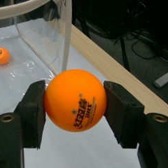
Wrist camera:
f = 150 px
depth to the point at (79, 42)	19.7 inches
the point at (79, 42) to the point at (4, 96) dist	11.8 inches
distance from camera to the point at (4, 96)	11.8 inches
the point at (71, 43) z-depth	19.2 inches
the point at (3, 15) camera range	5.1 inches
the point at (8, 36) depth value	16.0 inches
